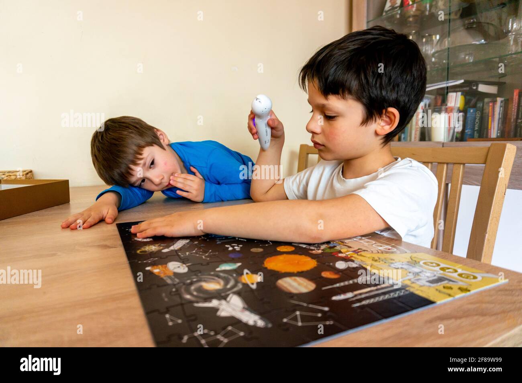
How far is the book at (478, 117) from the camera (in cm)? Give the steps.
Edges: (480, 100), (476, 138)
Physical span ≈ 17.2 cm
Apparent span = √((480 − 476)² + (138 − 100)²) = 38 px
Focal length ≈ 330 px
Distance from the camera = focal length × physical span / apparent span = 330 × 17.2 / 38 = 149.4 cm
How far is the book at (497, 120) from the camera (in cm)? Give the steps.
Edges: (498, 97), (494, 138)
Physical span ≈ 17.9 cm
Apparent span = √((498 − 494)² + (138 − 97)²) = 41 px
Distance from the camera = focal length × physical span / apparent span = 330 × 17.9 / 41 = 144.1 cm
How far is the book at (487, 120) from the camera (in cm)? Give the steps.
Edges: (489, 98), (484, 138)
Physical span ≈ 18.0 cm
Apparent span = √((489 − 484)² + (138 − 98)²) = 40 px
Distance from the camera = focal length × physical span / apparent span = 330 × 18.0 / 40 = 148.5 cm
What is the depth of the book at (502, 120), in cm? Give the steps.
Edges: (504, 98), (500, 138)
Physical span ≈ 17.1 cm
Apparent span = √((504 − 500)² + (138 − 98)²) = 40 px
Distance from the camera = focal length × physical span / apparent span = 330 × 17.1 / 40 = 141.1 cm
